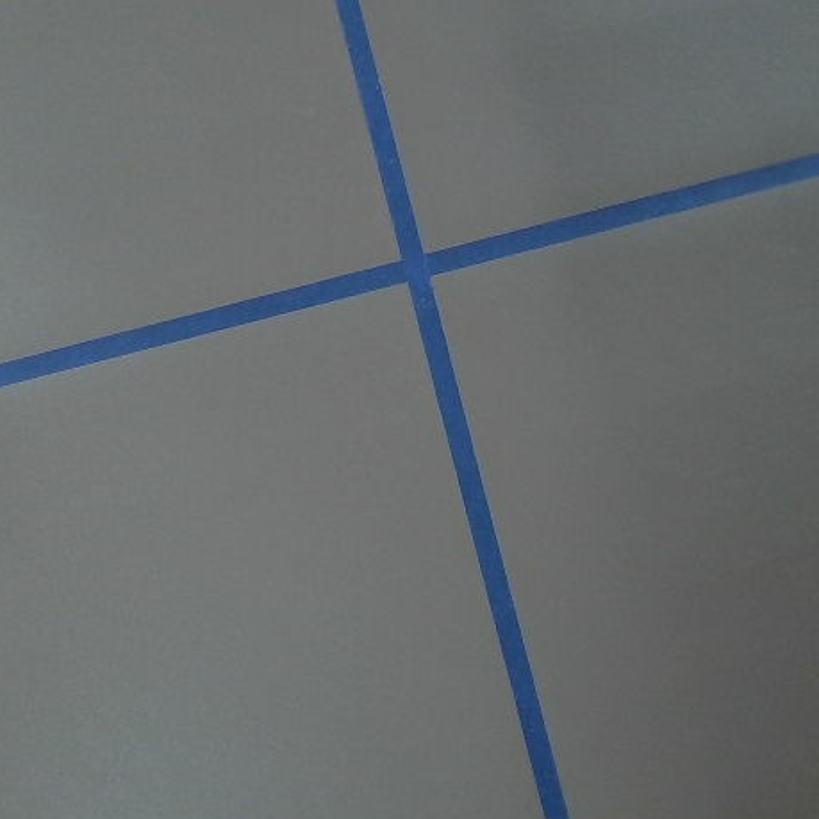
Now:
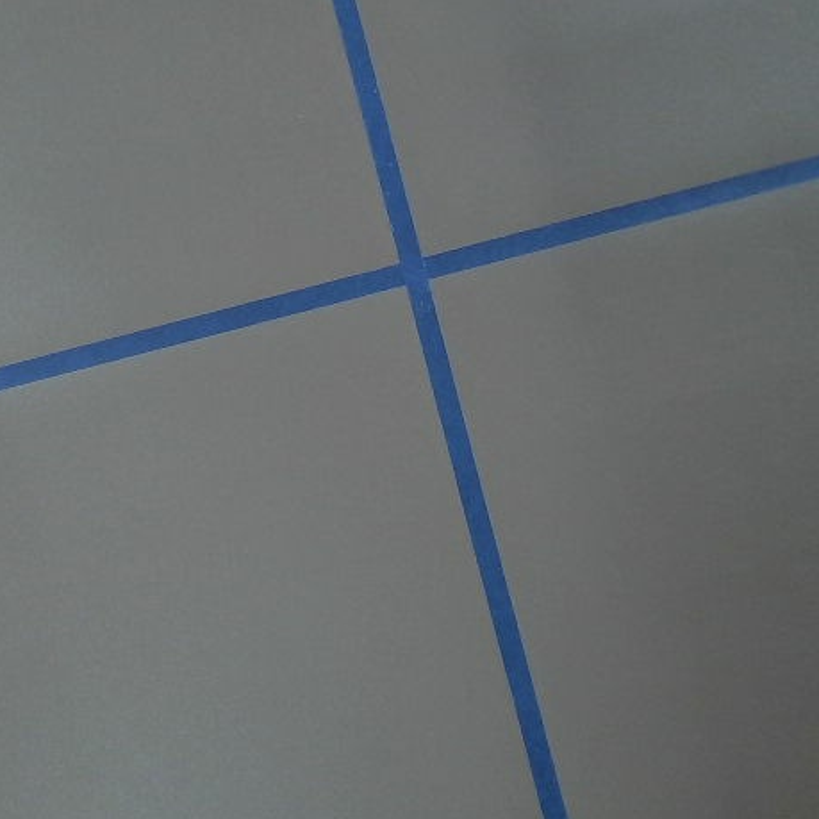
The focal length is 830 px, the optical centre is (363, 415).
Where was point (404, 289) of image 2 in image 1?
[405, 286]
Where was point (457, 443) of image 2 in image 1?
[458, 440]
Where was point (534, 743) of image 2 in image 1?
[535, 741]
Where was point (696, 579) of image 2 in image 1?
[697, 576]
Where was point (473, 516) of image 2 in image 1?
[474, 513]
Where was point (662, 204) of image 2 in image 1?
[663, 201]
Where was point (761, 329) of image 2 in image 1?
[762, 326]
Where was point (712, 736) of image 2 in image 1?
[714, 734]
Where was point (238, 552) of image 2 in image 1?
[238, 549]
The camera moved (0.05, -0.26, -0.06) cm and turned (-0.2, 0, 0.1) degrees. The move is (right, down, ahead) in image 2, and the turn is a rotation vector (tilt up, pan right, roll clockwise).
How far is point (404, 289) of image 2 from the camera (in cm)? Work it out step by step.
Same point in image 1: (405, 286)
Lens distortion: small
Corrected for the turn = (405, 286) rotated by (0.2, 0, -0.1) degrees = (405, 283)
Disparity in y = 283 − 289 = -6 px, too small to triangulate
Depth ≈ 36.7 cm
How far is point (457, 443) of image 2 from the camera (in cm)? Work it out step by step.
Same point in image 1: (458, 440)
Lens distortion: small
Corrected for the turn = (458, 440) rotated by (0.2, 0, -0.1) degrees = (458, 437)
Disparity in y = 437 − 443 = -6 px, too small to triangulate
Depth ≈ 36.5 cm
